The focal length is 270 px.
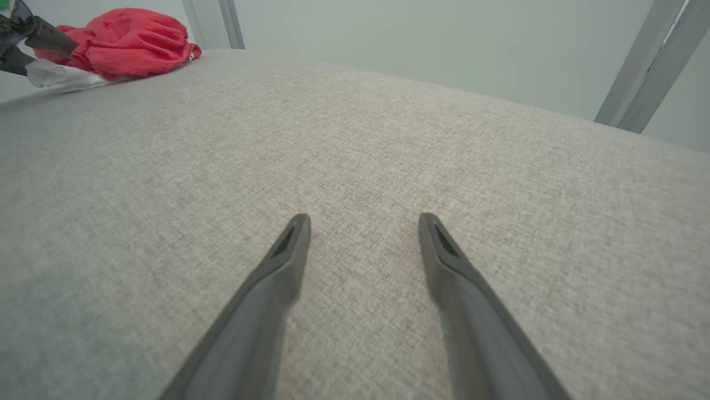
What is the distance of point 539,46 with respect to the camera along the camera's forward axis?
0.44 metres

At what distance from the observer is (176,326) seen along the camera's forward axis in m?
0.08

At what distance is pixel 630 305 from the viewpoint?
3.19 inches

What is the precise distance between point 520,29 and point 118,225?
580 mm

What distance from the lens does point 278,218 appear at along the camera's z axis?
11.4 cm

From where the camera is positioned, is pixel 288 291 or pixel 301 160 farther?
pixel 301 160

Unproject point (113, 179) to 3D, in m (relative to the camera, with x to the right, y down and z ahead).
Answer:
(-0.128, -0.010, 0.142)

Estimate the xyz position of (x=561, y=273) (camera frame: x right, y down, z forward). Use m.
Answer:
(0.070, 0.025, 0.090)

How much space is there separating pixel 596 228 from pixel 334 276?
0.10 m

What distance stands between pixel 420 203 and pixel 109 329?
0.12 metres

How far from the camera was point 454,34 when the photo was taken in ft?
1.66

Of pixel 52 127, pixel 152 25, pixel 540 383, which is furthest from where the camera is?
pixel 152 25

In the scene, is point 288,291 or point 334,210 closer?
point 288,291

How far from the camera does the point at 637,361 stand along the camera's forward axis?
70mm

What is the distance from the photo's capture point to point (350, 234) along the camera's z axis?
106 mm

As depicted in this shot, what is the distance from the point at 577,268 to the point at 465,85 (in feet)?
1.76

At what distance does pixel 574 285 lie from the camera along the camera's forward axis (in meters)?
0.09

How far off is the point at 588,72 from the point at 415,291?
1.770ft

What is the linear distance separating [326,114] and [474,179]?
0.11 meters

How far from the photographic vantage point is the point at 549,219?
4.27 inches

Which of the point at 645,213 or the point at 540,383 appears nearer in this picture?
the point at 540,383

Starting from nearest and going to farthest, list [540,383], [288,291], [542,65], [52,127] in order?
[540,383], [288,291], [52,127], [542,65]

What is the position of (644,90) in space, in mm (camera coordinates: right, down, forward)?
(441, -163, 391)
